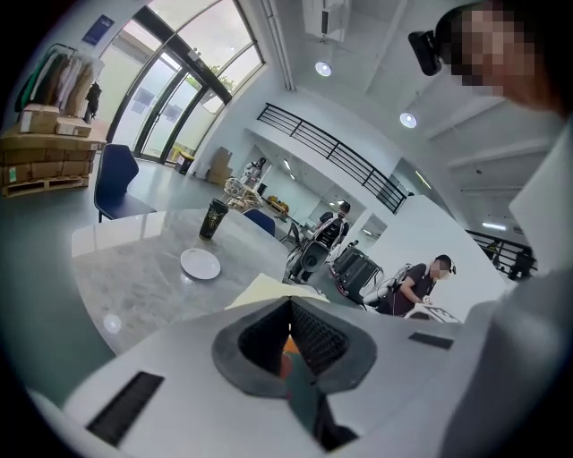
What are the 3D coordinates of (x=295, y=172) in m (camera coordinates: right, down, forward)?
(0.339, -2.507, 5.601)

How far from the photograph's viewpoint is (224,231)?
30.02 inches

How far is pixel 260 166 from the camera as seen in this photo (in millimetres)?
2964

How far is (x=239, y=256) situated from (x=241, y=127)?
504.3cm

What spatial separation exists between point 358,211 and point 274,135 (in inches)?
157.85

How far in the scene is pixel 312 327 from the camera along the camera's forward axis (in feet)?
0.248

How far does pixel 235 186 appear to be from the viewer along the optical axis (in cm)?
247.5

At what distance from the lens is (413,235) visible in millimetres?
2837

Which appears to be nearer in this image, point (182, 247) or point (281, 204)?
point (182, 247)

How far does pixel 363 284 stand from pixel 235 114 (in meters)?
5.981

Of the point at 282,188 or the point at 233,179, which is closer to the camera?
the point at 233,179

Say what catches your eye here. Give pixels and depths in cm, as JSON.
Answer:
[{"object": "plate", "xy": [200, 263], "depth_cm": 44.0}]

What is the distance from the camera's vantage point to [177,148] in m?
2.824

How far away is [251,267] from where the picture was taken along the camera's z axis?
0.631 meters

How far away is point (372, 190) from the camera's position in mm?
3946

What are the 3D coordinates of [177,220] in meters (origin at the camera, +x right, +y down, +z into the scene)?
(-0.533, -0.045, 0.552)

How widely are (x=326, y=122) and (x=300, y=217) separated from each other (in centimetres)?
389.9

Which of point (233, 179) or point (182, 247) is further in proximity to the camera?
point (233, 179)
